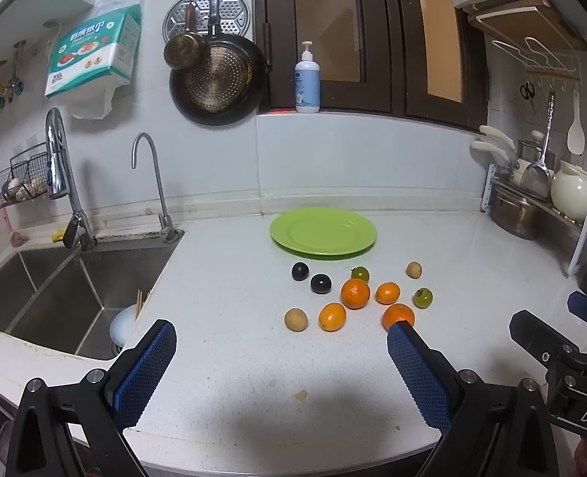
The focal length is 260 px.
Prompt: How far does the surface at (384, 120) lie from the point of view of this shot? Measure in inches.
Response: It's roughly 22.3 in from the lens.

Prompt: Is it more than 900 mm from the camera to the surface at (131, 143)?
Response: no

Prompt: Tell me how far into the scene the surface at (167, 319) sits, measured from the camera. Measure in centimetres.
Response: Maybe 31.2 cm.

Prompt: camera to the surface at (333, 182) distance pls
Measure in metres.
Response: About 0.633 m from the camera.

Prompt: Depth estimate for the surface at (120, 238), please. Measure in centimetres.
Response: About 56.1 cm.

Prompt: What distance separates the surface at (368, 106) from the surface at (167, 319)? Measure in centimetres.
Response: 67.1 cm or so.

